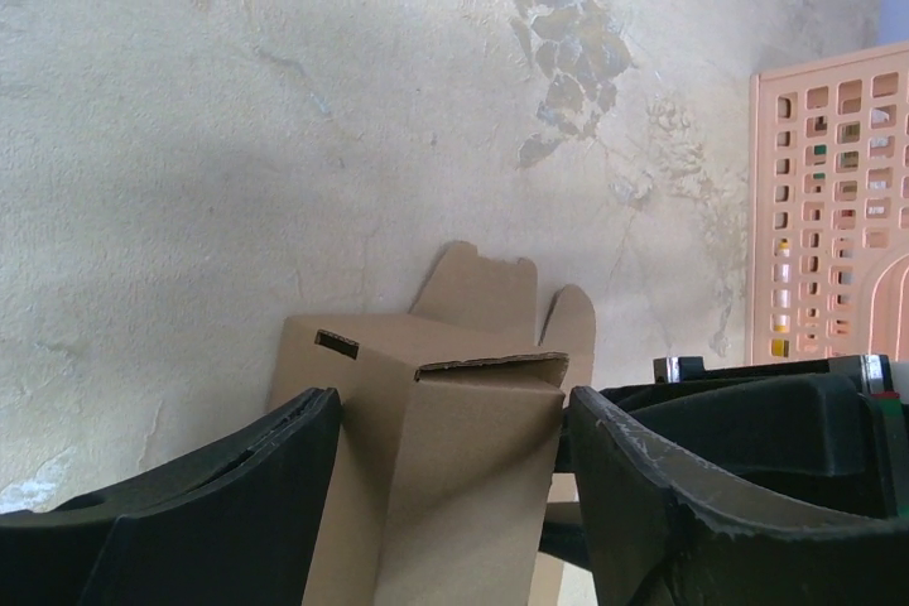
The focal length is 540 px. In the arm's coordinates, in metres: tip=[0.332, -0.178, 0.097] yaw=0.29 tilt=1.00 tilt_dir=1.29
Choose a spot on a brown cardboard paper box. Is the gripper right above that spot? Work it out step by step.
Brown cardboard paper box: pixel (443, 379)
Spot straight below the gripper: (452, 399)
Error right in the picture ≈ -0.012 m
Error up in the picture ≈ 0.008 m
Picture right, in the arm's axes = (cos(yaw), sin(yaw)) = (cos(0.29), sin(0.29)) = (0.958, 0.286)
Picture up, in the arm's axes = (-sin(yaw), cos(yaw)) = (-0.286, 0.958)
Move = error right × picture right + error up × picture up = -0.012 × (0.958, 0.286) + 0.008 × (-0.286, 0.958) = (-0.014, 0.004) m
New position = tip + move = (0.332, -0.178) + (-0.014, 0.004) = (0.318, -0.174) m
Length of the move = √((-0.014)² + 0.004²) = 0.015 m
Lined up (within 0.02 m)? 0.015 < 0.02, so yes
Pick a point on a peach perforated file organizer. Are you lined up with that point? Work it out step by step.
Peach perforated file organizer: pixel (879, 120)
Spot straight below the gripper: (452, 399)
Error right in the picture ≈ 0.370 m
Error up in the picture ≈ 0.147 m
Picture right, in the arm's axes = (cos(yaw), sin(yaw)) = (cos(0.29), sin(0.29)) = (0.958, 0.286)
Picture up, in the arm's axes = (-sin(yaw), cos(yaw)) = (-0.286, 0.958)
Move = error right × picture right + error up × picture up = 0.370 × (0.958, 0.286) + 0.147 × (-0.286, 0.958) = (0.312, 0.247) m
New position = tip + move = (0.332, -0.178) + (0.312, 0.247) = (0.644, 0.069) m
Length of the move = √(0.312² + 0.247²) = 0.398 m
Lined up (within 0.02 m)? 0.398 ≥ 0.02, so no
